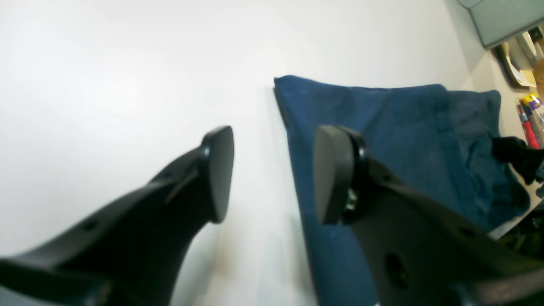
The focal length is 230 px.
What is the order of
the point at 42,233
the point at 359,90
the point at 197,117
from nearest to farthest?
the point at 42,233
the point at 197,117
the point at 359,90

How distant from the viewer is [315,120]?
8.53 inches

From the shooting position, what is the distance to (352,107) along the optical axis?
0.811 feet

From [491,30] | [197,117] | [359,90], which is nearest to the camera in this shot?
[197,117]

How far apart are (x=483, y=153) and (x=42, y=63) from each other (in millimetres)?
522

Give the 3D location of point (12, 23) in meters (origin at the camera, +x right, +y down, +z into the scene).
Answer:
(-0.158, -0.079, 0.133)

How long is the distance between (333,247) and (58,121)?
20.6cm

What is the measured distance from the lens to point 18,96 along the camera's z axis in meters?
0.127

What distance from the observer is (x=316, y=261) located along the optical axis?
182 millimetres

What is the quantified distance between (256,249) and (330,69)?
0.196m

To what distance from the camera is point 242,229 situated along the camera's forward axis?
0.549 feet

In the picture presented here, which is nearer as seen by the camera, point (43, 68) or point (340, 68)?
point (43, 68)

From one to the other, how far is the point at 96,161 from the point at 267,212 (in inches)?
4.58

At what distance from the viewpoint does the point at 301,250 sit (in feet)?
0.603

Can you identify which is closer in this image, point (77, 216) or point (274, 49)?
point (77, 216)

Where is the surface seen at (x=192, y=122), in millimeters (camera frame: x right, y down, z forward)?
(-61, -24, 168)

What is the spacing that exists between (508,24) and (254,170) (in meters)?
0.719

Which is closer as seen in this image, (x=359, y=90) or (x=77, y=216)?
(x=77, y=216)

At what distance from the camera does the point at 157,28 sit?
171 millimetres

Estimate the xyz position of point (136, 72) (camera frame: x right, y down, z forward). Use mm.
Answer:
(-97, -57, 158)

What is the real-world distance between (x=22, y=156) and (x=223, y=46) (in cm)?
14.9

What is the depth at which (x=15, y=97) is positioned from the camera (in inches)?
4.97

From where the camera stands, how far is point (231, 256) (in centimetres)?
16.0
